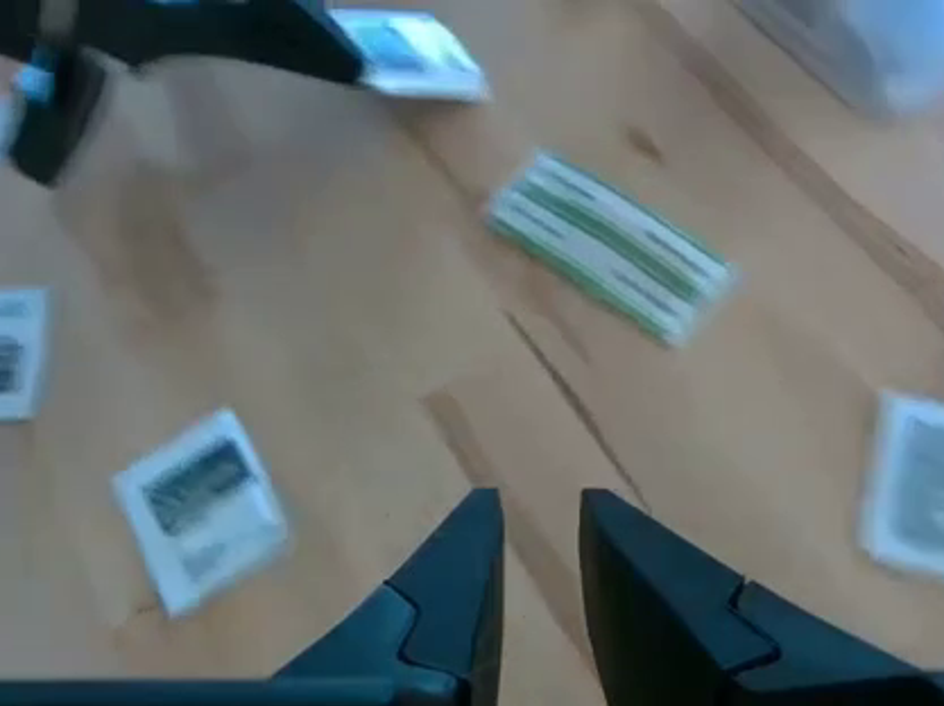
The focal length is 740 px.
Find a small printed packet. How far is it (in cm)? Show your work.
Position in the image: (195, 494)
Edges: (139, 546), (268, 476)
Apparent span = √((268 − 139)² + (546 − 476)²) = 147 px
Actual span ≈ 5.1 cm
Depth = focal length × actual span / apparent span = 740 × 5.1 / 147 = 25.7 cm
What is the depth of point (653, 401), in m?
0.253
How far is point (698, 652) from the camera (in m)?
0.066
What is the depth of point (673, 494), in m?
0.242
